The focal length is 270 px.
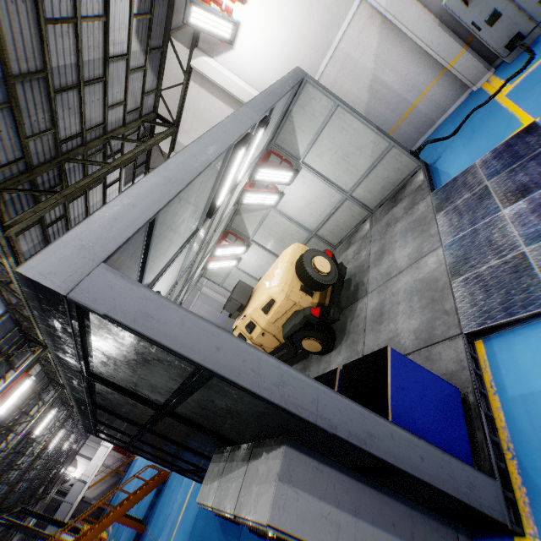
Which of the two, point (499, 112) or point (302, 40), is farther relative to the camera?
point (302, 40)

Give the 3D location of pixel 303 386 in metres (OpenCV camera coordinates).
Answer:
(0.27, 0.94, 2.18)

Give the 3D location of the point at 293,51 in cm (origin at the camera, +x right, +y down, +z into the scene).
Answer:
(72, -678, 840)

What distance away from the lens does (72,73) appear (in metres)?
6.80

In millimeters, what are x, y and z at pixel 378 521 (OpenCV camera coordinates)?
(935, 2173, 2346)

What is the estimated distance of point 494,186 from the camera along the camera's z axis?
4.84 m

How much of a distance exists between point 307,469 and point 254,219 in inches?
362

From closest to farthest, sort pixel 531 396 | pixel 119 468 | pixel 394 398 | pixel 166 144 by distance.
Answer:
pixel 394 398 < pixel 531 396 < pixel 166 144 < pixel 119 468

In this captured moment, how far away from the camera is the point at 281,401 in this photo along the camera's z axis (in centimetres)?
203

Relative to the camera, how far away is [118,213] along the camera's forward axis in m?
2.26

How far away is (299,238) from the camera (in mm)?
10648

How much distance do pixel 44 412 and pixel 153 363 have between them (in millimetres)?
19849

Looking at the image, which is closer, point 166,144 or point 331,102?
point 331,102

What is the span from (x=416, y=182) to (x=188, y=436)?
792cm

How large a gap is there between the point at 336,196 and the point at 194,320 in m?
8.00

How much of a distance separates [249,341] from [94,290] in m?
6.39

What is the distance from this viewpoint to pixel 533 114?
508cm

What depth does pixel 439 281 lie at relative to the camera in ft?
15.2

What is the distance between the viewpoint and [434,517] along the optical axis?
2594mm

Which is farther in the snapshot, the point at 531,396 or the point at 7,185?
the point at 7,185

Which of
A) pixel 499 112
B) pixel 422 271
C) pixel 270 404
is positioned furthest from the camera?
pixel 499 112

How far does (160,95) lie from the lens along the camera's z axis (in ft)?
34.4

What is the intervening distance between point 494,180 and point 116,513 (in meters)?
20.4
